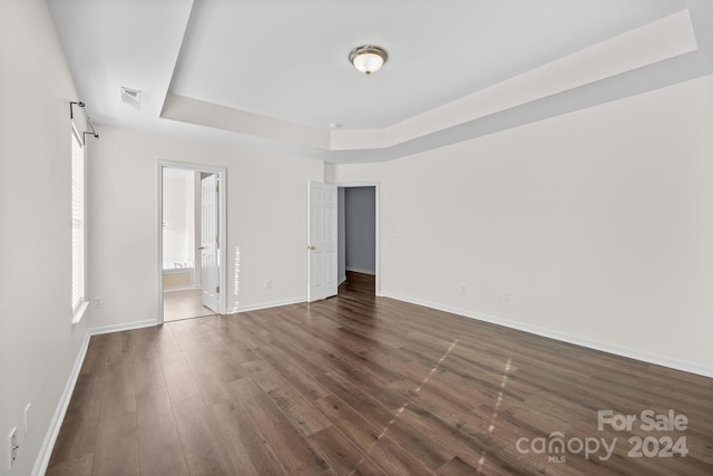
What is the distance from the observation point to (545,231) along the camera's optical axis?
3.80 m

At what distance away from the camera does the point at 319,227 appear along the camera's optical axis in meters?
5.78

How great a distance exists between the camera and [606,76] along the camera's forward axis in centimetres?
278

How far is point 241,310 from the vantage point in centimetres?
489

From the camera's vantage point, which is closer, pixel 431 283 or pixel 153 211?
pixel 153 211

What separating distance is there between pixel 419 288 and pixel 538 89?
333 cm

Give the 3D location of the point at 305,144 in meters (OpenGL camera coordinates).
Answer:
(-0.79, 1.46, -4.89)

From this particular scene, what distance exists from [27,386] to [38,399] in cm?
24

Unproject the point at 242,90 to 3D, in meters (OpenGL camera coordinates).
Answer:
(-1.34, 1.73, -3.68)

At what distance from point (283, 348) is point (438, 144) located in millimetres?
3636

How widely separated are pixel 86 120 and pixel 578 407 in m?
5.51

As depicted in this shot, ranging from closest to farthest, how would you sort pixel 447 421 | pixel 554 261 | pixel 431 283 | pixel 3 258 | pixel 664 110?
pixel 3 258 < pixel 447 421 < pixel 664 110 < pixel 554 261 < pixel 431 283

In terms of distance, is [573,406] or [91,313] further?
[91,313]

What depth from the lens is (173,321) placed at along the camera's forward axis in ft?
14.4

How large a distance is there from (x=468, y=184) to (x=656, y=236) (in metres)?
2.18

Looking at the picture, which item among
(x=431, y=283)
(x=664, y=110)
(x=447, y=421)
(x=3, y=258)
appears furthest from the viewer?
(x=431, y=283)

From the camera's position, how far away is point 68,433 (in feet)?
6.50

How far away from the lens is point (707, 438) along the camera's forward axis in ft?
6.37

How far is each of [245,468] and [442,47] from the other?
3441 millimetres

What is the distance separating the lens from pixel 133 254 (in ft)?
13.4

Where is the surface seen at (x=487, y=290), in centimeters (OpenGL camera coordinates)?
(184, -74, -440)

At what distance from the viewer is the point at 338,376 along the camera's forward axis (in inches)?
108
